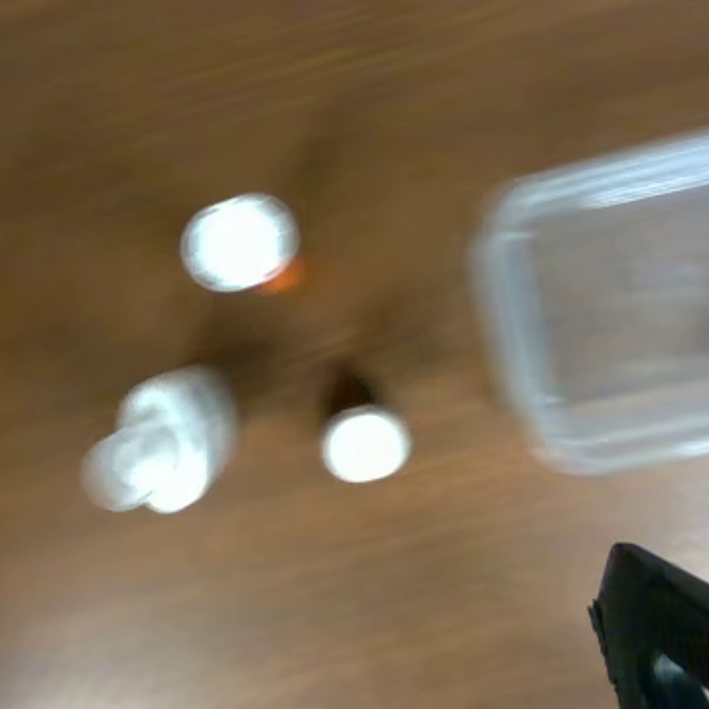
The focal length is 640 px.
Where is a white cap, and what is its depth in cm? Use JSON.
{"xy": [365, 450], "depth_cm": 27.3}
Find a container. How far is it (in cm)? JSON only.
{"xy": [698, 264], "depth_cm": 36.5}
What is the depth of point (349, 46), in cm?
37.3
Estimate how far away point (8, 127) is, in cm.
39.1
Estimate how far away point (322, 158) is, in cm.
37.7
